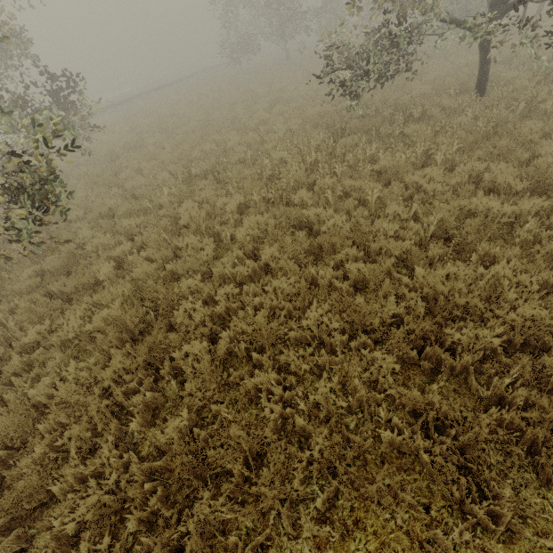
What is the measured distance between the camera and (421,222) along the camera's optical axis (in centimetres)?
570

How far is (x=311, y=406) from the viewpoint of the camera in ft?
11.7

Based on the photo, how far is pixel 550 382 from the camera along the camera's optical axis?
10.1ft

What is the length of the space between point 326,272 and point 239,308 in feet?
5.43

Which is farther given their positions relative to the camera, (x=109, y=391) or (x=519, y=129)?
(x=519, y=129)

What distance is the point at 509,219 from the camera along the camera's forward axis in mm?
4904

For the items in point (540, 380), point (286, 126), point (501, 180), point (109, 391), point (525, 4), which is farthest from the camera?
point (286, 126)

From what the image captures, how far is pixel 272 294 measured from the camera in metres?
4.83

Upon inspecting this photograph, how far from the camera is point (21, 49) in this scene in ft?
38.4

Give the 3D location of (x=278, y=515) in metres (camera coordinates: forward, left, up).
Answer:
(2.86, -0.02, -2.40)

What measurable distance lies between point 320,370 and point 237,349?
1250 millimetres

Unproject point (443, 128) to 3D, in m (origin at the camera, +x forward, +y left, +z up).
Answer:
(8.06, -4.67, 4.15)

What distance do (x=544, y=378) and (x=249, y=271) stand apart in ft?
14.2

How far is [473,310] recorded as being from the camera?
3832 mm

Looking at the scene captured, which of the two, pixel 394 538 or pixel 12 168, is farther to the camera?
pixel 12 168

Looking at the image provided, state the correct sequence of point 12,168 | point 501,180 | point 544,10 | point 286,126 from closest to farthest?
1. point 12,168
2. point 501,180
3. point 286,126
4. point 544,10

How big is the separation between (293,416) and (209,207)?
6.00 meters

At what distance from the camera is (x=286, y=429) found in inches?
136

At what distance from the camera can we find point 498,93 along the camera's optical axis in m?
8.54

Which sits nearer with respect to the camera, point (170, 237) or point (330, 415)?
point (330, 415)

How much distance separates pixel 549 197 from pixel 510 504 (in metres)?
5.06

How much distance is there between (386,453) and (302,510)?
42.7 inches

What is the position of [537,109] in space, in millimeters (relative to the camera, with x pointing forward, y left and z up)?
(7809, -7075, 4544)
